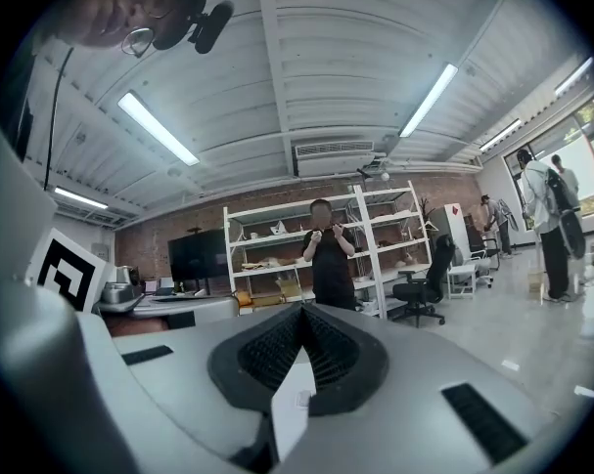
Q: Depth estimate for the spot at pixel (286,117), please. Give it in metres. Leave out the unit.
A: 1.413
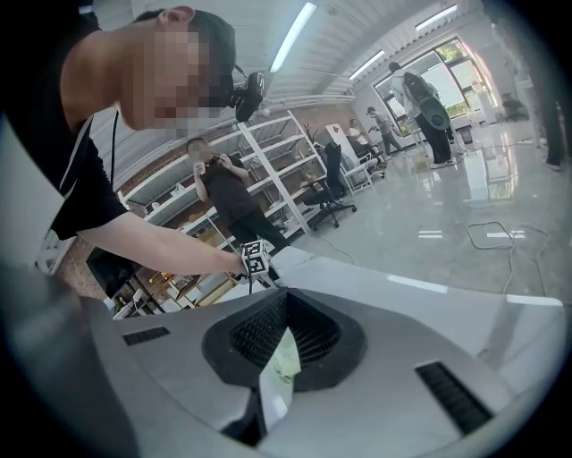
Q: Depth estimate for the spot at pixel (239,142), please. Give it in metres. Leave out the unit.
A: 2.006
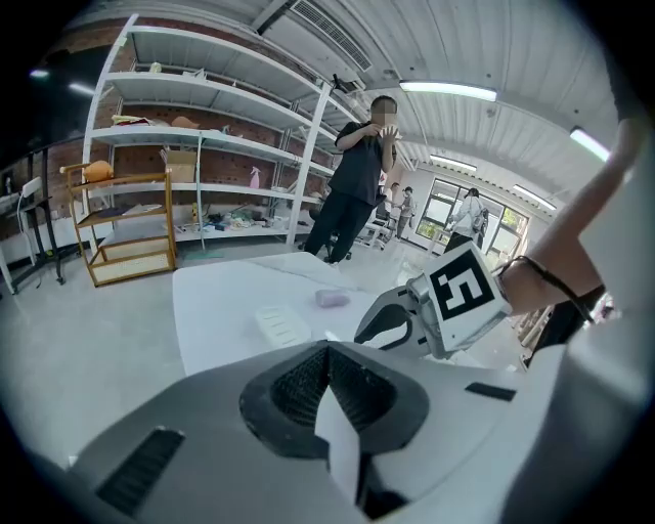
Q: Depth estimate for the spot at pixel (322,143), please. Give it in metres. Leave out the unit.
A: 1.903
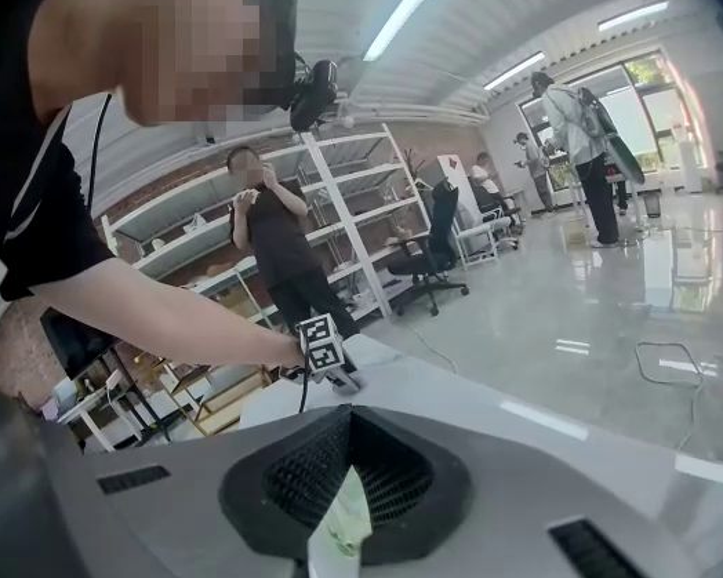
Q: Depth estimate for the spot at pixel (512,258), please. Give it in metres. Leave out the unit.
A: 2.093
